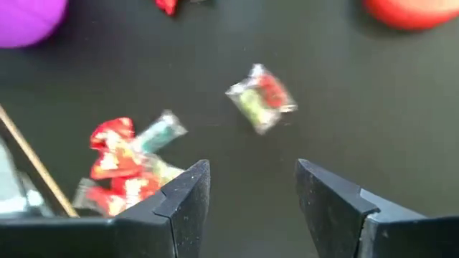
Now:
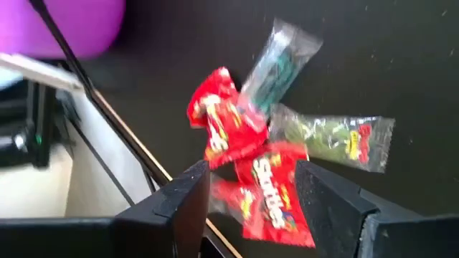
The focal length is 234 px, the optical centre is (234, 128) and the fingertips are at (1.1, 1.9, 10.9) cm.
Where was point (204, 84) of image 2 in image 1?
[108, 123]
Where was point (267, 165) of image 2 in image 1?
[136, 184]
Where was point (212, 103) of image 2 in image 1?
[111, 137]
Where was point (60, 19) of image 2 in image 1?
out of view
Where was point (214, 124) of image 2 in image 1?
[108, 150]
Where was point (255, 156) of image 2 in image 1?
[128, 177]
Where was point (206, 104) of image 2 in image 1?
[106, 136]
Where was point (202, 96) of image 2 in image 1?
[105, 130]
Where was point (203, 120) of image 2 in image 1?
[100, 145]
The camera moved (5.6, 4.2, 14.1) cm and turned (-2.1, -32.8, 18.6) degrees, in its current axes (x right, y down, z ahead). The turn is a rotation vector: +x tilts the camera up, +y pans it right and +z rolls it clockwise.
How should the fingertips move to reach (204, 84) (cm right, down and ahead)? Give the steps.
In image 1: (108, 123)
Lens distortion: small
With the camera's turn undone = (108, 123) rotated by (2.1, 32.8, -18.6) degrees = (253, 131)
Disparity in x = 253 - 204 = 49 px
Pixels from centre = 253 - 234 = 19 px
Depth = (focal length * move right - pixels from centre * move ahead) / disparity = (234 * 5.6 - 19 * 14.1) / 49 = (1310.4 - 267.9) / 49 = 1042.5 / 49 = 21.3 cm
Right of the camera = (x - centre x) * depth / focal length = (204 - 234) * 21.3 / 234 = -2.7 cm
Down from the camera = (y - centre y) * depth / focal length = (84 - 128) * 21.3 / 234 = -4.0 cm
Offset = (right, down, depth) - fingertips = (-2.7, -4.0, 21.3) - (1.1, 1.9, 10.9) = (-3.8, -5.9, 10.4) cm
Between the fingers? no
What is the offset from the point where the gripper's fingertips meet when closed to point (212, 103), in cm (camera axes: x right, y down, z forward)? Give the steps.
In image 1: (111, 137)
Lens distortion: small
With the camera's turn undone = (111, 137) rotated by (2.1, 32.8, -18.6) degrees = (260, 142)
Disparity in x = 260 - 212 = 48 px
Pixels from centre = 260 - 234 = 26 px
Depth = (focal length * move right - pixels from centre * move ahead) / disparity = (234 * 5.6 - 26 * 14.1) / 48 = (1310.4 - 366.6) / 48 = 943.8 / 48 = 19.7 cm
Right of the camera = (x - centre x) * depth / focal length = (212 - 234) * 19.7 / 234 = -1.9 cm
Down from the camera = (y - centre y) * depth / focal length = (103 - 128) * 19.7 / 234 = -2.1 cm
Offset = (right, down, depth) - fingertips = (-1.9, -2.1, 19.7) - (1.1, 1.9, 10.9) = (-3.0, -4.0, 8.8) cm
Between the fingers? no
